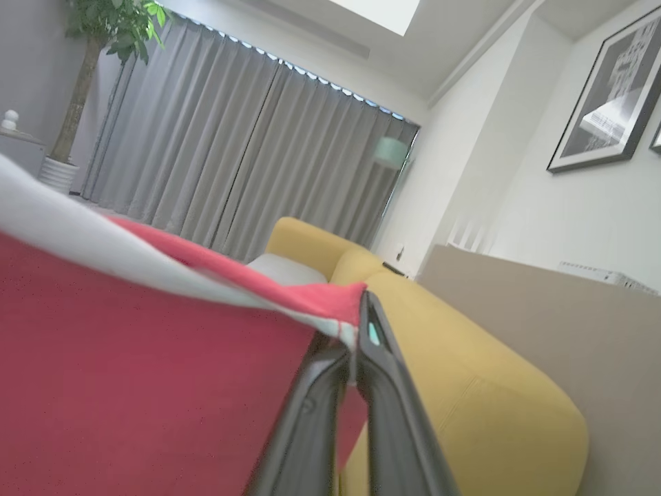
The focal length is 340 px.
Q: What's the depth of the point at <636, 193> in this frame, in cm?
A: 98.9 cm, roughly.
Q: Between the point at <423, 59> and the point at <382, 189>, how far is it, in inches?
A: I get 47.9 in.
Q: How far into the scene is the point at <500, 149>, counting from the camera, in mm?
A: Approximately 1765 mm.
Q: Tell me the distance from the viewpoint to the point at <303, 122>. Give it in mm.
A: Depth: 3566 mm.
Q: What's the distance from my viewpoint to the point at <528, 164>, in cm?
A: Maybe 170.6 cm.
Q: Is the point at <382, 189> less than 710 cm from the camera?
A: yes
